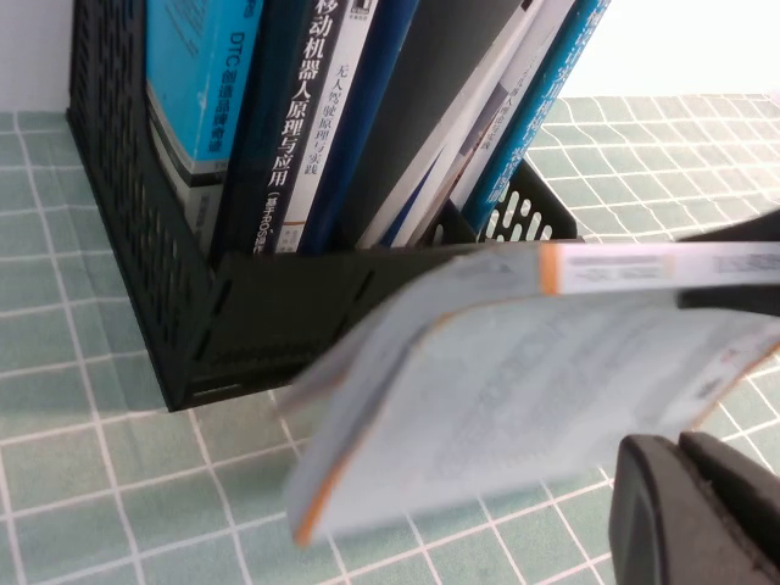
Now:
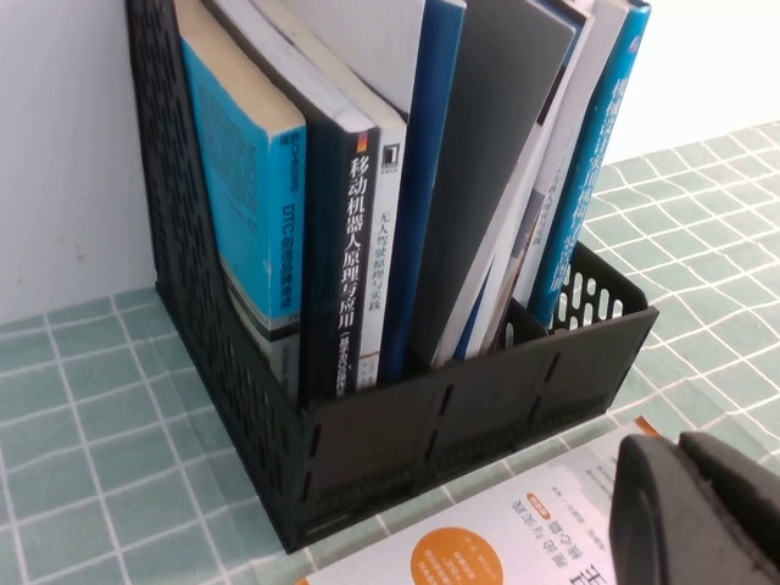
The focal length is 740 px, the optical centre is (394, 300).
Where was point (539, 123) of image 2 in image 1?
[523, 7]
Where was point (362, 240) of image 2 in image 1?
[313, 91]
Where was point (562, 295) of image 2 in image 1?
[494, 212]
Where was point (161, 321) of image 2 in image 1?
[67, 151]
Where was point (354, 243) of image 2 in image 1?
[303, 92]
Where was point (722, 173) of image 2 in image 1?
[664, 132]
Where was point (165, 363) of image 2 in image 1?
[64, 196]
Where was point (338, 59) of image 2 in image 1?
out of view
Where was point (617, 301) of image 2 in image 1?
[547, 227]
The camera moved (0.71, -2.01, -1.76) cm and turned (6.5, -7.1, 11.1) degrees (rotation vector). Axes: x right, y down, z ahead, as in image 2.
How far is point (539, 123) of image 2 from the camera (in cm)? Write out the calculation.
In image 1: (523, 7)
Lens distortion: small
Without the rotation = (523, 7) rotated by (-6.5, 7.1, -11.1) degrees = (562, 67)
Disparity in y = 67 - 123 = -56 px
Pixels from centre = 67 - 300 = -233 px
Depth = (focal length * move down - pixels from centre * move ahead) / disparity = (740 * (-2.01) - (-233) * (-1.76)) / (-56) = (-1487.4 - 410.08) / (-56) = -1897.48 / (-56) = 33.9 cm
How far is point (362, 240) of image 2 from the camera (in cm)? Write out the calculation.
In image 1: (313, 91)
Lens distortion: small
Without the rotation = (313, 91) rotated by (-6.5, 7.1, -11.1) degrees = (376, 190)
Disparity in y = 190 - 240 = -50 px
Pixels from centre = 190 - 300 = -110 px
Depth = (focal length * move down - pixels from centre * move ahead) / disparity = (740 * (-2.01) - (-110) * (-1.76)) / (-50) = (-1487.4 - 193.6) / (-50) = -1681 / (-50) = 33.6 cm
